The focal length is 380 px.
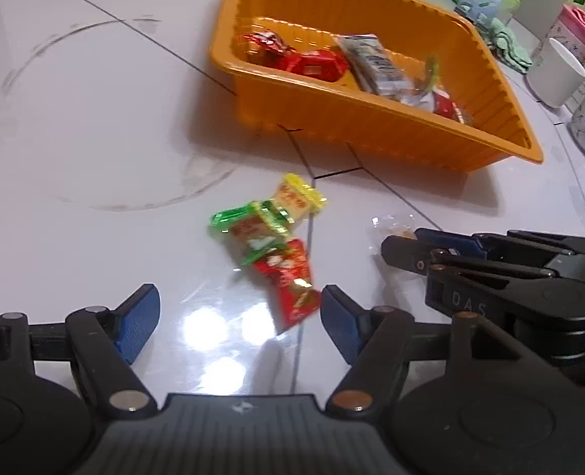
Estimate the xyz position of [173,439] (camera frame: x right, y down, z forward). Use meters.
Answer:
(-0.018, 0.033, 0.052)

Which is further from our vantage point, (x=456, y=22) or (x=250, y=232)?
(x=456, y=22)

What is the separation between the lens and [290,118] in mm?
267

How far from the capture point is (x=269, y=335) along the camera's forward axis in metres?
0.21

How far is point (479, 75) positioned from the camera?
33.3cm

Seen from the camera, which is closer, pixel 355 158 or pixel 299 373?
pixel 299 373

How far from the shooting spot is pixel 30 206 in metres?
0.20

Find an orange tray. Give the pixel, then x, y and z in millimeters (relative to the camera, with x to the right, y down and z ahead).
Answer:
(353,130), at (46, -78, 273)

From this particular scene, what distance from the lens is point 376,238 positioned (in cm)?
26.2

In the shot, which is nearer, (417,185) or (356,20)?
(417,185)

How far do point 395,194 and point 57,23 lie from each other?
1.147 feet

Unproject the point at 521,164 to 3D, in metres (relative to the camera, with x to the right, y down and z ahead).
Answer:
(0.265, -0.075, 0.372)

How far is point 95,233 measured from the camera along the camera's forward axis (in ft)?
0.67

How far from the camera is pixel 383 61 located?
324 mm

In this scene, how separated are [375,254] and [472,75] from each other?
0.24 meters

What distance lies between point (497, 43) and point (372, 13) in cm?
27.0

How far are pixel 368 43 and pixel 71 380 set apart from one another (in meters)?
0.37

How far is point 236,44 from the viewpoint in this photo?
9.15 inches

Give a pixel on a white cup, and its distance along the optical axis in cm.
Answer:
(555, 72), 42.9 cm
